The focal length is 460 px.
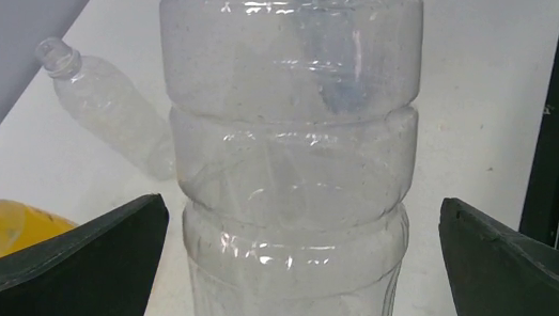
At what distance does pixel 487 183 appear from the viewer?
45.2 centimetres

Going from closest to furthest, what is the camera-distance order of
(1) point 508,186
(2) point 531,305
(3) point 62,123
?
(2) point 531,305 < (1) point 508,186 < (3) point 62,123

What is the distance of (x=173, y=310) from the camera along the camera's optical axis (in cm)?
49.1

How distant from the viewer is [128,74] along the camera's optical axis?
2.200ft

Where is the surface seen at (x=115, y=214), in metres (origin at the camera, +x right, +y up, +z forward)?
(-0.043, -0.015, 0.126)

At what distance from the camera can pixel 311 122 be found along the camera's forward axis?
113 mm

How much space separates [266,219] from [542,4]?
1.815ft

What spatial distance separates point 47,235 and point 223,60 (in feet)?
1.138

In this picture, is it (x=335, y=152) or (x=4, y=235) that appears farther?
(x=4, y=235)

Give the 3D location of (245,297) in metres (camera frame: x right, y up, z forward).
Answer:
(-0.010, -0.041, 0.136)

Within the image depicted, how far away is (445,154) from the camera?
0.480 m

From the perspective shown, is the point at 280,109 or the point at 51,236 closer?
the point at 280,109

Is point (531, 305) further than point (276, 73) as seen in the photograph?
No

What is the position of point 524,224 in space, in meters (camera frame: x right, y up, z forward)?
(0.234, -0.064, 0.424)

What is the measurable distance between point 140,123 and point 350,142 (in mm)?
407

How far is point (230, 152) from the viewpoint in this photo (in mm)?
117

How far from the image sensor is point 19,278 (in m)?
0.085

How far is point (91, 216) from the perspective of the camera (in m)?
0.577

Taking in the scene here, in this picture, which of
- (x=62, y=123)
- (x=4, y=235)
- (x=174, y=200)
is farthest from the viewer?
(x=62, y=123)

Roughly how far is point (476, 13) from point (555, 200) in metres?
0.253

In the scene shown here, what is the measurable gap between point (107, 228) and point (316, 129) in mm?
55

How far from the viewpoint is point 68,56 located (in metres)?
0.414

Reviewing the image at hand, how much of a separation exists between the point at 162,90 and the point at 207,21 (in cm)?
55.1
